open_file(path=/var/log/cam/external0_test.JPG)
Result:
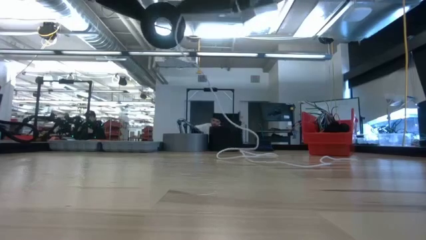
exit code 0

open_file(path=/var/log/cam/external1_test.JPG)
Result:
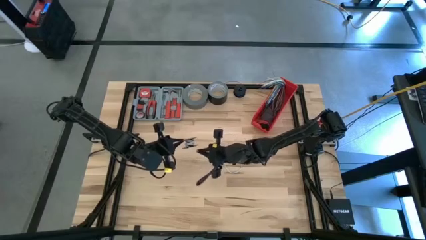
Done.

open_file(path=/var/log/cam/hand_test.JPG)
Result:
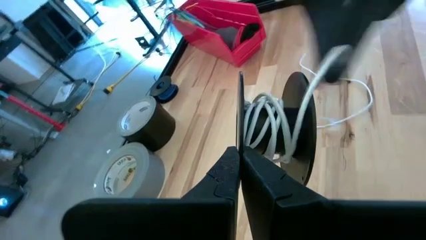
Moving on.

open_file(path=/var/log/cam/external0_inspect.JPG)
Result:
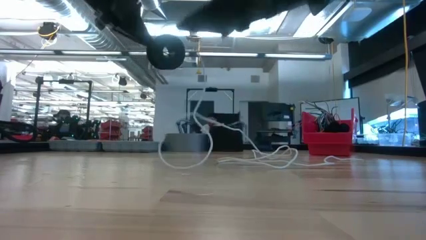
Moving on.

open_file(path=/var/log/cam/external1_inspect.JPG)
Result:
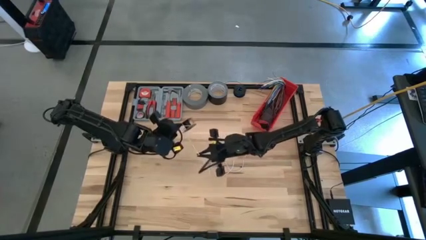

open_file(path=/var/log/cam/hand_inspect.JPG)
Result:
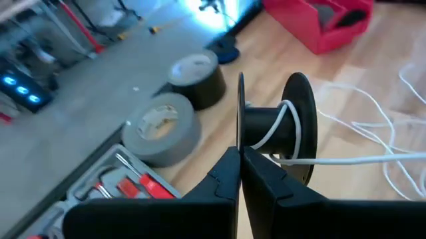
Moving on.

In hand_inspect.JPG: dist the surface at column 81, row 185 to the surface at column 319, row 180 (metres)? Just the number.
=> 0.39
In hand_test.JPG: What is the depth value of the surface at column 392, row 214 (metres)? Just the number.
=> 0.03
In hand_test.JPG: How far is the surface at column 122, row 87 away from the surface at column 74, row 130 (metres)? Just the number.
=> 0.76
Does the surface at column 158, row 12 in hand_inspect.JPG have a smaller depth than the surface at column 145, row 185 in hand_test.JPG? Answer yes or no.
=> no
